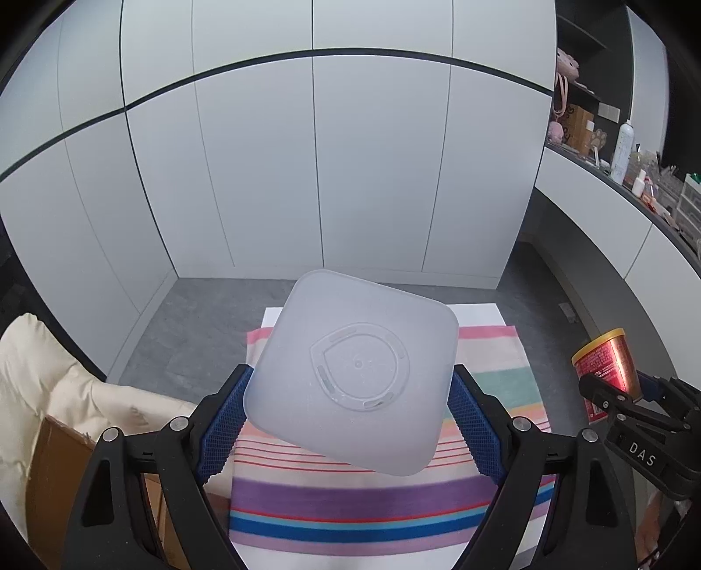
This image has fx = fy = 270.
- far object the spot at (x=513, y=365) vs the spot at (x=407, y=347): The spot at (x=513, y=365)
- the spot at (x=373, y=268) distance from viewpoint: 1278 millimeters
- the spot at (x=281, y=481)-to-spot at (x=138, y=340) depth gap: 716 millimeters
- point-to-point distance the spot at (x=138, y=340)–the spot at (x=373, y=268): 1253 millimeters
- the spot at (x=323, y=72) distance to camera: 679 millimeters
